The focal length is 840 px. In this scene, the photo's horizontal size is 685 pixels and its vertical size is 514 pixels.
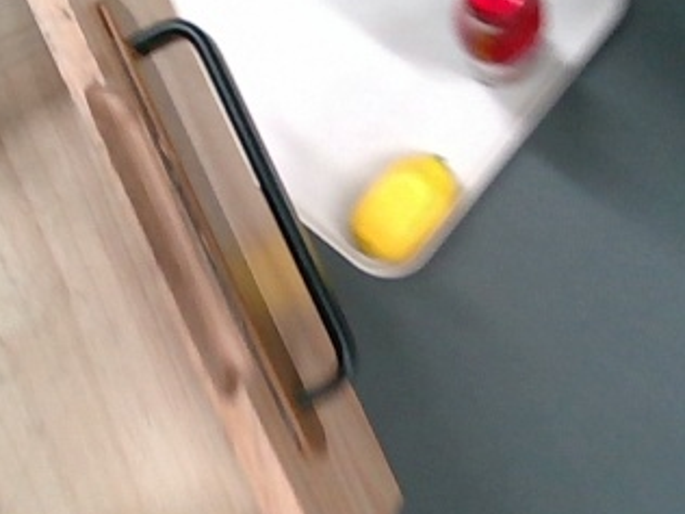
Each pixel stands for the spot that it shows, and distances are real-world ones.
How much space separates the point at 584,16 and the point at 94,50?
1.289 ft

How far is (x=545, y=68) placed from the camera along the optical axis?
569mm

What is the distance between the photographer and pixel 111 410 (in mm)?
399

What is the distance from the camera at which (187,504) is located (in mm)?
390

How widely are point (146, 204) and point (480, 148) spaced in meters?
0.36

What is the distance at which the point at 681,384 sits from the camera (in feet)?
1.87

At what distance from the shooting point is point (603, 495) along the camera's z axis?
1.920 ft

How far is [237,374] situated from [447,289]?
1.164 ft

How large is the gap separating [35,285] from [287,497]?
0.21 m

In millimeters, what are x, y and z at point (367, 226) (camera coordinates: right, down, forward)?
(17, -21, 567)

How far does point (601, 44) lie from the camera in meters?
0.56

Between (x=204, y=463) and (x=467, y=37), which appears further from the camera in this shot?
(x=467, y=37)

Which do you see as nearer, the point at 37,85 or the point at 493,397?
the point at 37,85

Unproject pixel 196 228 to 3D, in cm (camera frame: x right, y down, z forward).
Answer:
(-4.6, -0.9, 26.4)

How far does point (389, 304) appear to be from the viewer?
60.3 cm

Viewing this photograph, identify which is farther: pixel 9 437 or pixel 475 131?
pixel 475 131

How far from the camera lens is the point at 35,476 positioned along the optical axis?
0.41m

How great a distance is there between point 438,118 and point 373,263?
11.2cm

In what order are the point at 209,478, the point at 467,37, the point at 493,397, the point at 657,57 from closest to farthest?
the point at 209,478 < the point at 467,37 < the point at 657,57 < the point at 493,397

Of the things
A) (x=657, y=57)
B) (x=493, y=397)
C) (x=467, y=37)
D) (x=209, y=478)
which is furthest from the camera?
(x=493, y=397)

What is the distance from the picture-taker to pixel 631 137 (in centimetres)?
56.4

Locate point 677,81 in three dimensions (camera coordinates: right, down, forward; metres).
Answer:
(0.223, -0.117, 0.556)

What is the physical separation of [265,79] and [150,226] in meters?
0.36
